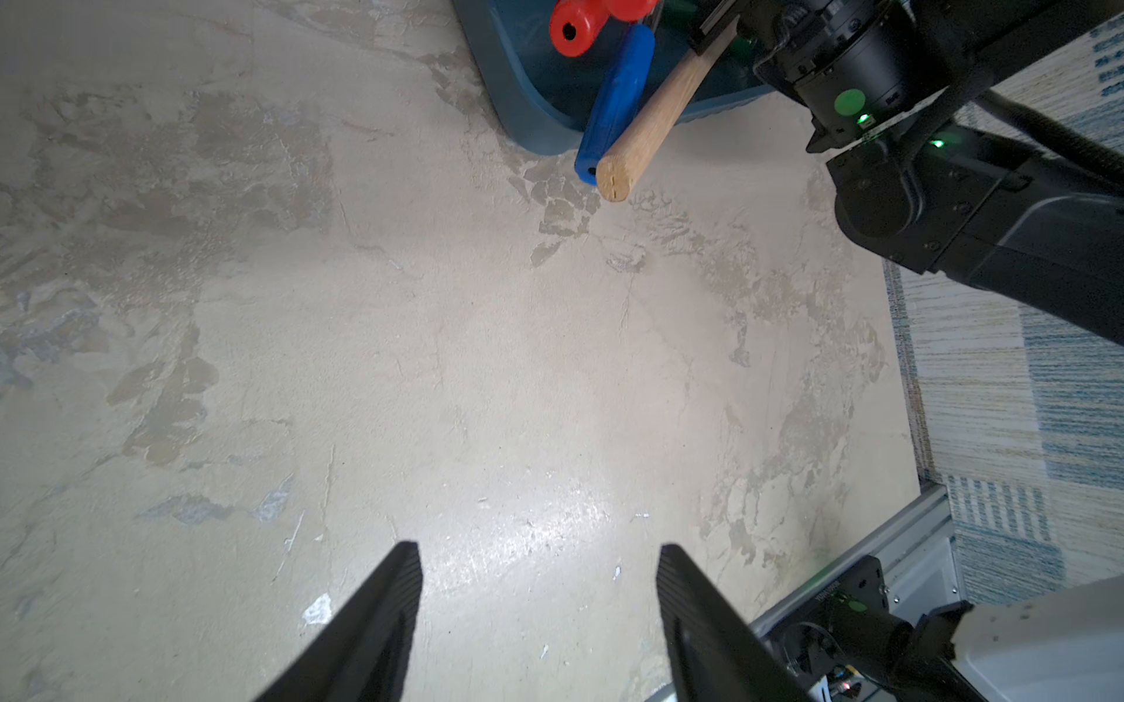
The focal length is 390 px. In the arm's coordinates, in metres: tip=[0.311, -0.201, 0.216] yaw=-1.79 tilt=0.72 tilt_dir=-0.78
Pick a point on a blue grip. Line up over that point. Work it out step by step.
Blue grip: at (618, 98)
Where the gripper would land: (424, 453)
Error right in the picture: about 0.101 m
Error up in the picture: about 0.215 m
Picture right, in the arm's axes = (cos(yaw), sin(yaw)) = (cos(-1.79), sin(-1.79)) = (-0.217, -0.976)
Picture up, in the arm's axes = (-sin(yaw), cos(yaw)) = (0.976, -0.217)
Move = error right * picture right + error up * picture up = 0.101 * (-0.217, -0.976) + 0.215 * (0.976, -0.217) = (0.188, -0.145) m
New position = tip + move = (0.311, -0.201) + (0.188, -0.145) = (0.499, -0.346) m
Length of the move = sqrt(0.188^2 + (-0.145)^2) = 0.237 m
Lined up before the move (within 0.02 m)? 0.237 >= 0.02, so no
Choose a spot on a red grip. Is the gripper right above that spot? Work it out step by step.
Red grip: at (571, 40)
Where the gripper would land: (424, 453)
Error right in the picture: about 0.051 m
Error up in the picture: about 0.213 m
Picture right, in the arm's axes = (cos(yaw), sin(yaw)) = (cos(-1.79), sin(-1.79)) = (-0.217, -0.976)
Picture up, in the arm's axes = (-sin(yaw), cos(yaw)) = (0.976, -0.217)
Move = error right * picture right + error up * picture up = 0.051 * (-0.217, -0.976) + 0.213 * (0.976, -0.217) = (0.197, -0.096) m
New position = tip + move = (0.311, -0.201) + (0.197, -0.096) = (0.508, -0.297) m
Length of the move = sqrt(0.197^2 + (-0.096)^2) = 0.219 m
Lined up (within 0.02 m)? 0.219 >= 0.02, so no
